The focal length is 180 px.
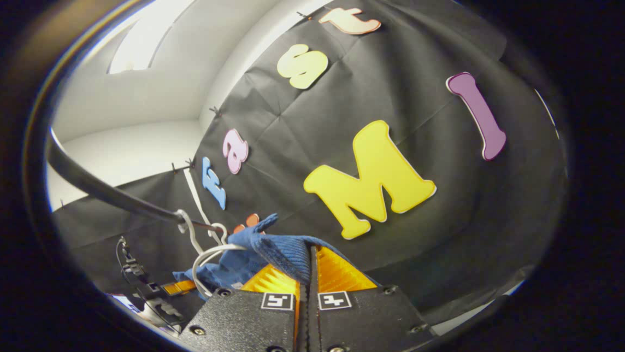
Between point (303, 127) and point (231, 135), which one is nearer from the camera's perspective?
point (303, 127)

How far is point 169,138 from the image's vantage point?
5.229 ft

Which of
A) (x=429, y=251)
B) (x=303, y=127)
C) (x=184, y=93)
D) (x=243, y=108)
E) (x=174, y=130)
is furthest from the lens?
(x=174, y=130)

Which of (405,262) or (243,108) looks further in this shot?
(243,108)

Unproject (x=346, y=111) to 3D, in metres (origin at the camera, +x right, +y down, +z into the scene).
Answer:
(0.109, -0.231, 0.510)

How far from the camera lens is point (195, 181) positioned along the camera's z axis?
113.5cm

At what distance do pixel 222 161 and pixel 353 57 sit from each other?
886 millimetres

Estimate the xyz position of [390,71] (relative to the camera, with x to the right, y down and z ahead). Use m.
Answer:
(0.240, -0.359, 0.402)

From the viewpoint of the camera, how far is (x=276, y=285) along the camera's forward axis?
3.08 inches

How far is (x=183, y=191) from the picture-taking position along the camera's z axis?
1.01 m

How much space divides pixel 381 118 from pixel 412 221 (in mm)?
343

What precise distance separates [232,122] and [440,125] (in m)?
0.93

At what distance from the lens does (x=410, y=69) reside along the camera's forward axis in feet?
1.20

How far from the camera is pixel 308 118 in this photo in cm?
59.3

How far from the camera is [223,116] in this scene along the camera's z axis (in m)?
0.87

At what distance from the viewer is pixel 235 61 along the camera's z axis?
1.31 m

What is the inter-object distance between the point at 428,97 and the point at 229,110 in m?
0.94

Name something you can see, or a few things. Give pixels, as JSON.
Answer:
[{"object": "cable", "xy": [118, 250]}, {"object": "rail", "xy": [102, 189]}, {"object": "white hanger", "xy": [204, 255]}]
